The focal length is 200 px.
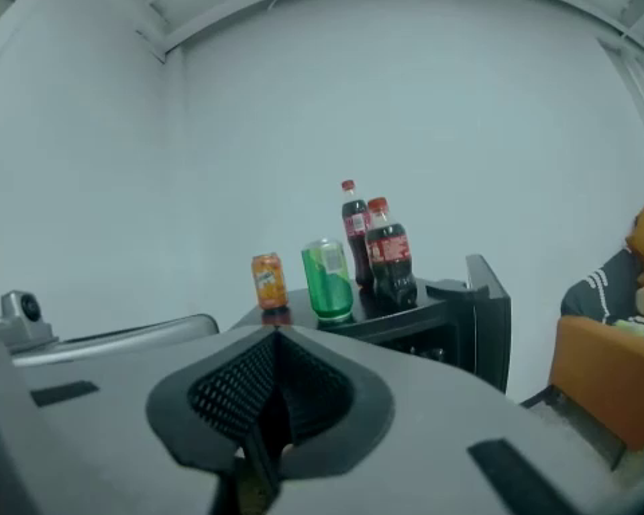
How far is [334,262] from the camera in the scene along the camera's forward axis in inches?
11.38

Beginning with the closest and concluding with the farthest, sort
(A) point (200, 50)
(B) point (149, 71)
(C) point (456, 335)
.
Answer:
1. (C) point (456, 335)
2. (B) point (149, 71)
3. (A) point (200, 50)

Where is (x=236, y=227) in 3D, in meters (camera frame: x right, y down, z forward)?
(-0.384, -0.132, 0.849)

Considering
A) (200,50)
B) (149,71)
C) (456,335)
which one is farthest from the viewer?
(200,50)

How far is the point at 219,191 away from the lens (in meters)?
0.841

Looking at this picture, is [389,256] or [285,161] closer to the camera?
[389,256]

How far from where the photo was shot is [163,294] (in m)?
0.744

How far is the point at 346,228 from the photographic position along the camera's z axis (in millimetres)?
442

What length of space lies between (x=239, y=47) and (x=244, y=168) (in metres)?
0.842

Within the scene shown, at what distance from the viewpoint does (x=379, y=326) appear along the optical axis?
0.268 m

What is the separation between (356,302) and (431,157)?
731 millimetres

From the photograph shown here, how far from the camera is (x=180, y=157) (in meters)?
0.802

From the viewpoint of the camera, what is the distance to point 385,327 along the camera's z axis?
10.59 inches

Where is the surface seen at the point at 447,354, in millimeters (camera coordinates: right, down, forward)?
(197, 153, 292)

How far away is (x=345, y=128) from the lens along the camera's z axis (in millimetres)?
761

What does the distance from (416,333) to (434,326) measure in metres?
0.026

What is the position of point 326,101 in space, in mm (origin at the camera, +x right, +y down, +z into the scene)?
(49, -694, 752)

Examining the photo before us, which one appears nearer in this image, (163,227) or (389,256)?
(389,256)

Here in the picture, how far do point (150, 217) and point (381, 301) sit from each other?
0.991m

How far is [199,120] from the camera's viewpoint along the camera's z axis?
2.663 feet

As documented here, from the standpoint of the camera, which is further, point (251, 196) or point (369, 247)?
point (251, 196)

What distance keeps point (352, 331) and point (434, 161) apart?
0.797 m

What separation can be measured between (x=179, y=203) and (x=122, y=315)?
0.601 meters
